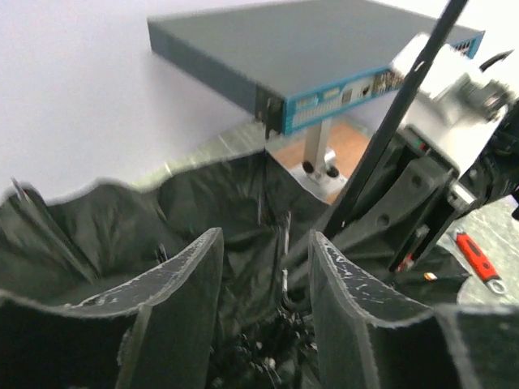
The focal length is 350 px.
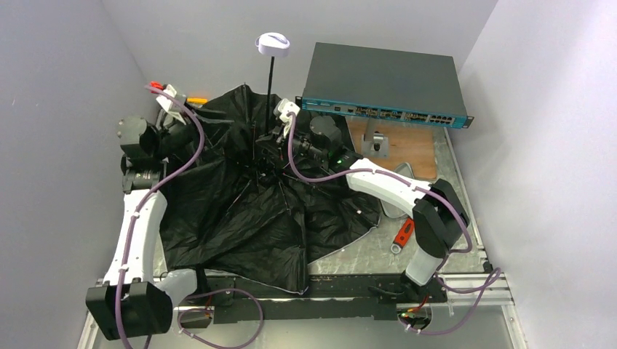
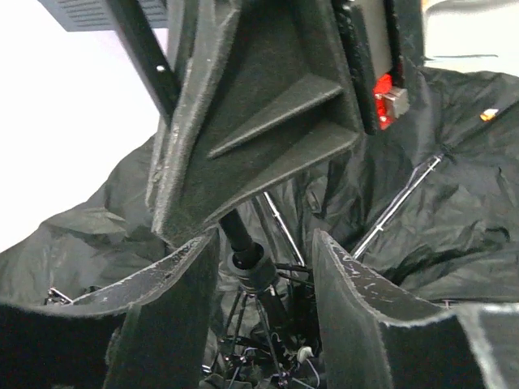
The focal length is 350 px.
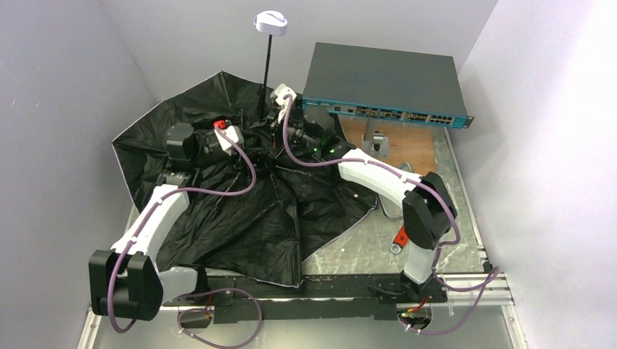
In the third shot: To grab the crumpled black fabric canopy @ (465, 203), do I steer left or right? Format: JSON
{"result": "right"}

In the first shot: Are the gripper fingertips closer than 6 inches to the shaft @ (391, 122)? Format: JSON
{"result": true}

